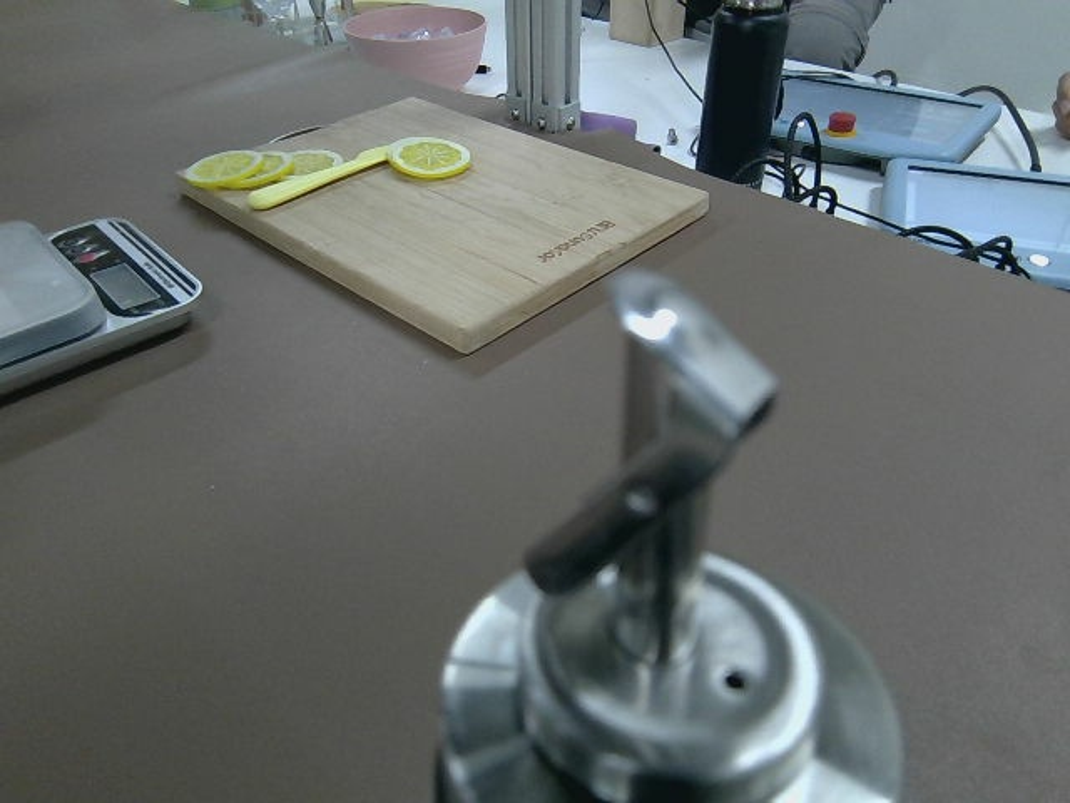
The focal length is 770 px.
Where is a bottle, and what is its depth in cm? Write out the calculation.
Position in the image: (748, 42)
Edge pixels: (706, 86), (778, 95)
Apparent span = sqrt((778 - 706)**2 + (95 - 86)**2) = 73 px
Actual span ~ 6.8 cm
Distance from the camera = focal length * actual span / apparent span = 770 * 6.8 / 73 = 71.7 cm
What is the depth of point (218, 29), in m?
1.001
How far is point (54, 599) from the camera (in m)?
0.299
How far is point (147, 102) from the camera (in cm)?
77.3
